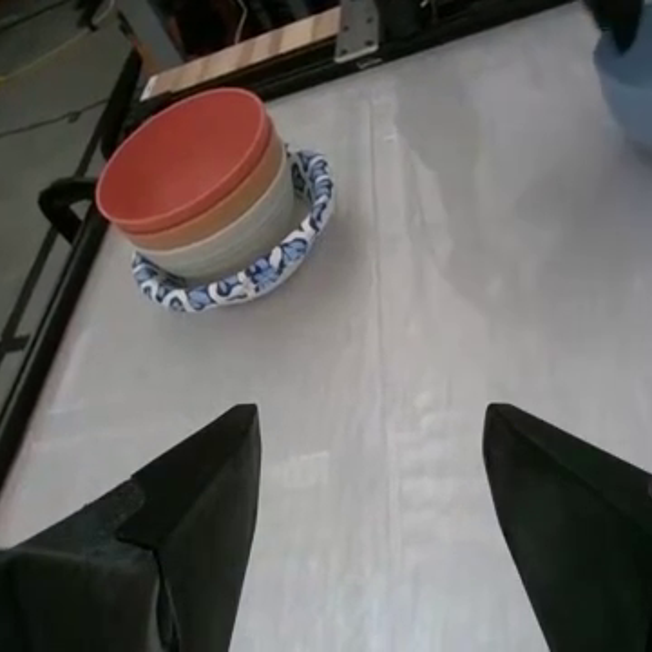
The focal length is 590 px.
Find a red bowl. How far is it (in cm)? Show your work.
Position in the image: (189, 154)
Endpoints: (104, 213), (264, 107)
Span in the image = √((264 − 104)² + (213 − 107)²) = 192 px
Actual span ≈ 16.2 cm
Depth = focal length × actual span / span in the image = 590 × 16.2 / 192 = 49.8 cm
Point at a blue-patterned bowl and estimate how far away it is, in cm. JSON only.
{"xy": [185, 297], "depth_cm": 49.5}
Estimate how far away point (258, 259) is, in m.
0.50
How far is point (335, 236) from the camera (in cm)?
56.7
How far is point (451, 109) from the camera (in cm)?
63.5
